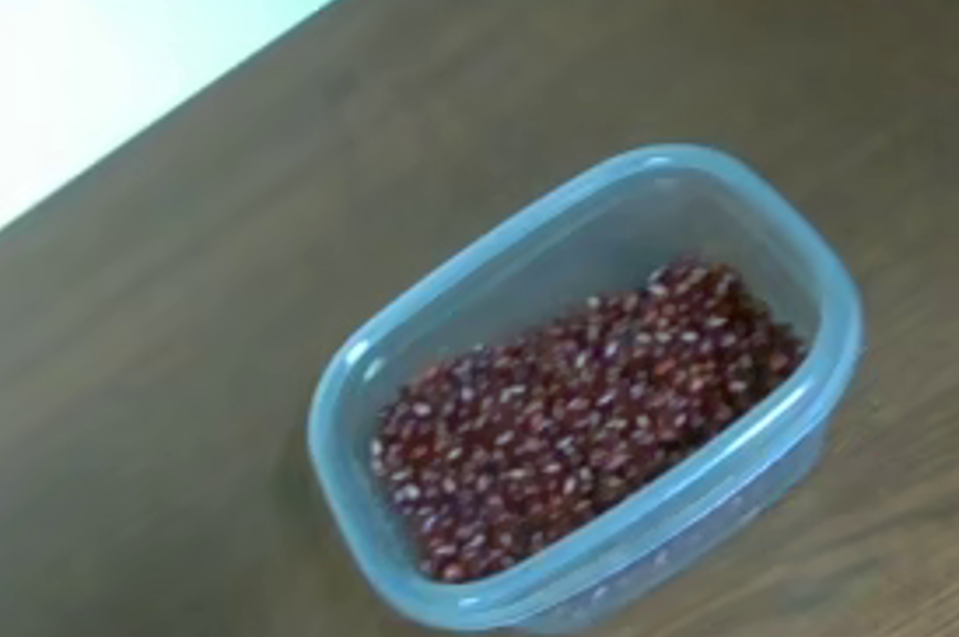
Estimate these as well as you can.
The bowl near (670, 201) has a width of 0.161 meters.
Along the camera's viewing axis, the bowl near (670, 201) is 0.366 meters out.
